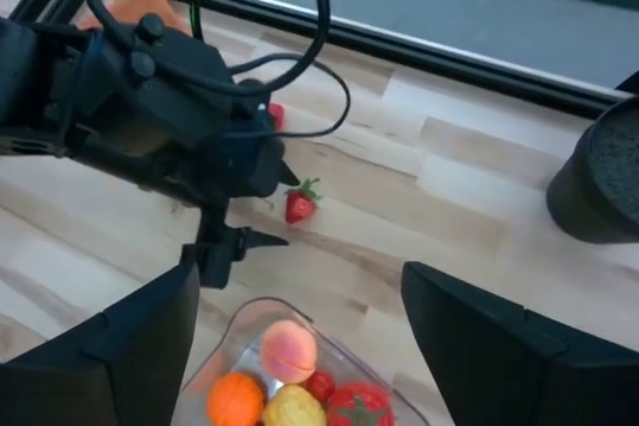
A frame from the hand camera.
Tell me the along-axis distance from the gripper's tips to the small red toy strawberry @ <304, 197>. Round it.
28 cm in the pointing direction.

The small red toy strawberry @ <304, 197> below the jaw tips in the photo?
No.

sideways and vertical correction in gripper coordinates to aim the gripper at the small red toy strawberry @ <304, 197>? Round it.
It's 2 cm right and 7 cm down in the gripper's frame.

